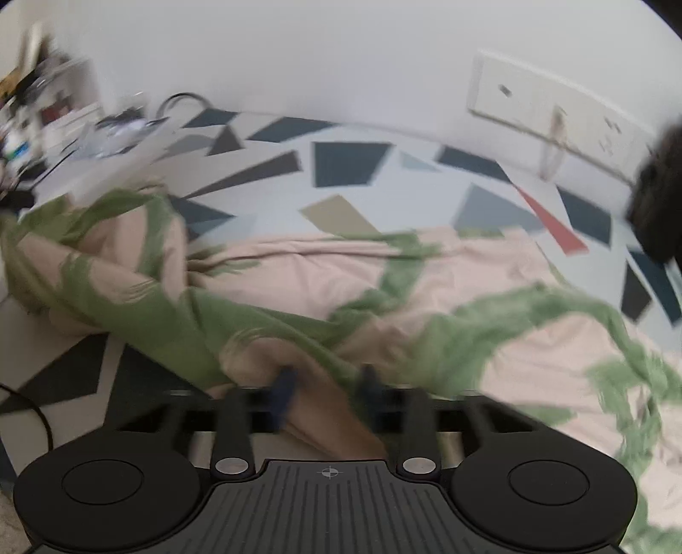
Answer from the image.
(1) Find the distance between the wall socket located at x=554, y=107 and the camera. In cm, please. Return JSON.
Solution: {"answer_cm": 28.7}
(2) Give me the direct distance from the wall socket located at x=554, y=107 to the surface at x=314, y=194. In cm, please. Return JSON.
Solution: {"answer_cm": 35.1}
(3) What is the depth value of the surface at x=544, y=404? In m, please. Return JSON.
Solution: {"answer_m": 0.163}
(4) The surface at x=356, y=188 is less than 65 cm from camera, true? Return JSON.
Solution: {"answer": true}
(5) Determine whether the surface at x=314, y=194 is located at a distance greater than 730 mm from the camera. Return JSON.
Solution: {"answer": false}
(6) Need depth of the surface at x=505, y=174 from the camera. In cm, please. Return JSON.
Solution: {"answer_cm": 36.5}
